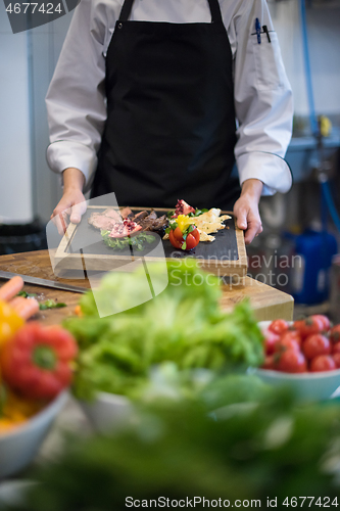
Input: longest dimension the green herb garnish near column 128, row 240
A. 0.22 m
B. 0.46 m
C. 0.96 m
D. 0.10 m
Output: D. 0.10 m
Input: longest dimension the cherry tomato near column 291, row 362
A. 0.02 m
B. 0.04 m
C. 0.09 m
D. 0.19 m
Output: B. 0.04 m
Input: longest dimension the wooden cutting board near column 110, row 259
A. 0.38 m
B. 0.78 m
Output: A. 0.38 m
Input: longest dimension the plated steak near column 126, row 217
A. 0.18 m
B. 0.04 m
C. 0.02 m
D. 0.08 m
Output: A. 0.18 m
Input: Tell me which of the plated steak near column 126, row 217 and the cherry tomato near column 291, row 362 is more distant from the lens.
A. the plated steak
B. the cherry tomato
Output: A. the plated steak
